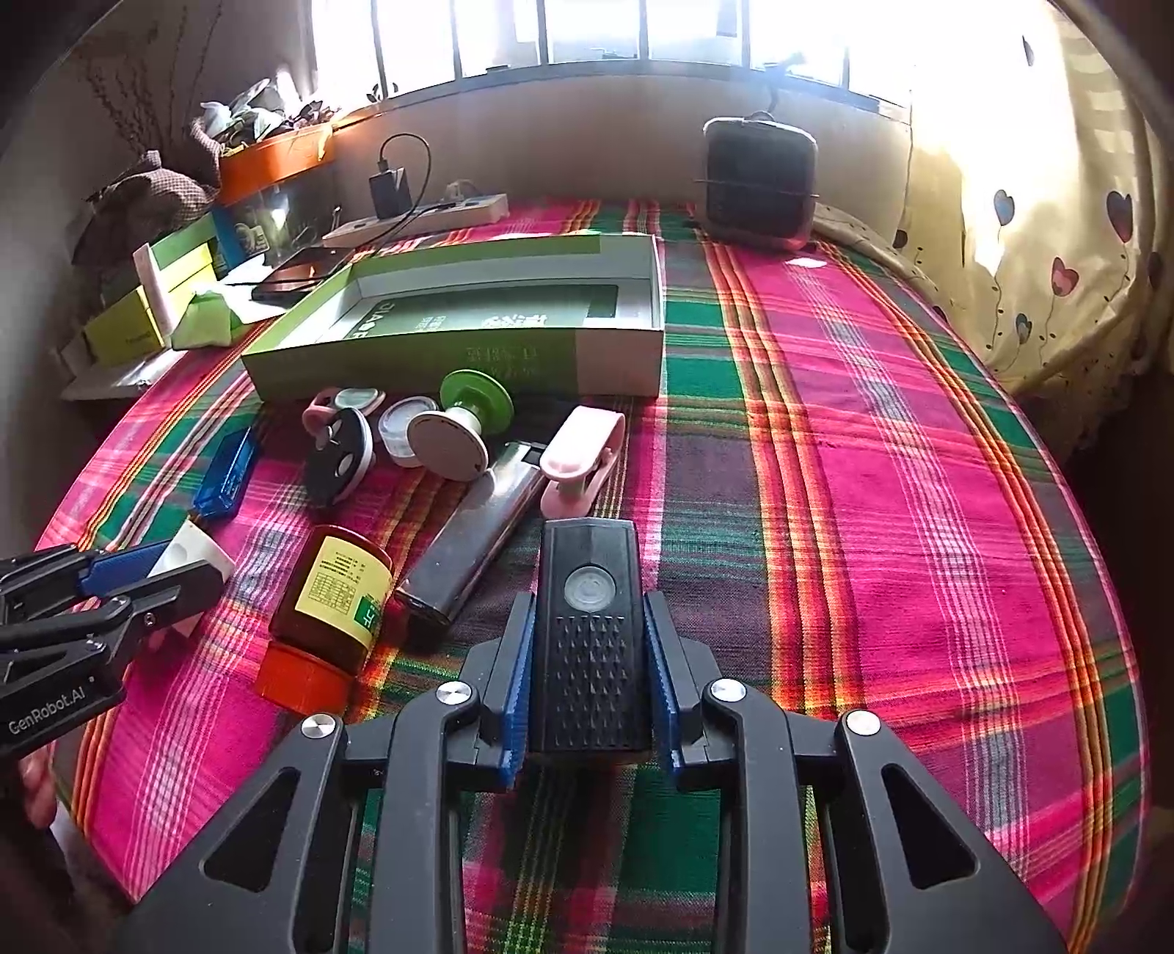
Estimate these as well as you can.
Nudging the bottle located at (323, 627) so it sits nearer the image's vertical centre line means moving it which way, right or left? right
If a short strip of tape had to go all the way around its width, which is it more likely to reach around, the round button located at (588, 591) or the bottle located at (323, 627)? the round button
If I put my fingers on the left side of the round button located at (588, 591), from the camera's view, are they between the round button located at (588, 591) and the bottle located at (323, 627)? yes
